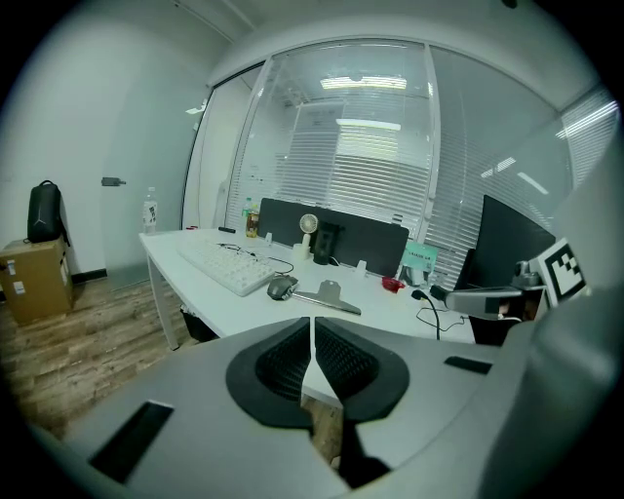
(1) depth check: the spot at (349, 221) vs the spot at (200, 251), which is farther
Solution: the spot at (349, 221)
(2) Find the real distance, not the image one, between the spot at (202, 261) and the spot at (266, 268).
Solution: 20 centimetres
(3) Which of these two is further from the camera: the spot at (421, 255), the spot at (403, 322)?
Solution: the spot at (421, 255)
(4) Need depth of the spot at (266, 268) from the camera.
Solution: 41 centimetres
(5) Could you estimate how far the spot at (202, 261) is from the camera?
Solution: 38 centimetres
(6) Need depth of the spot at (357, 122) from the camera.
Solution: 64 centimetres
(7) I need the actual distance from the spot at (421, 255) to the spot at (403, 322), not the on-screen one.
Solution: 38 centimetres
